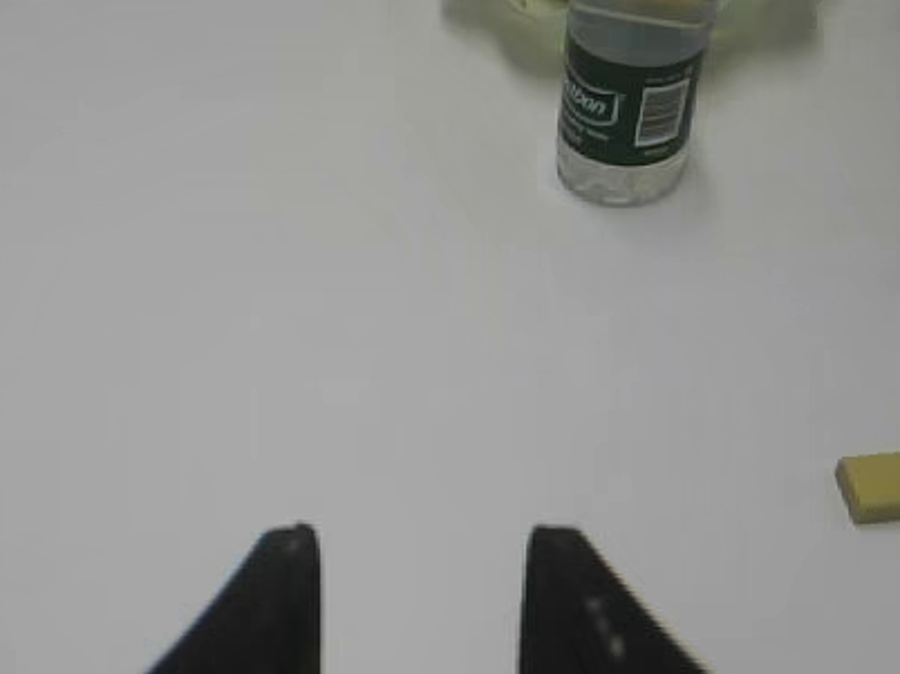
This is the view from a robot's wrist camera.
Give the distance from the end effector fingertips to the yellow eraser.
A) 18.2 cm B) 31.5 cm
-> B
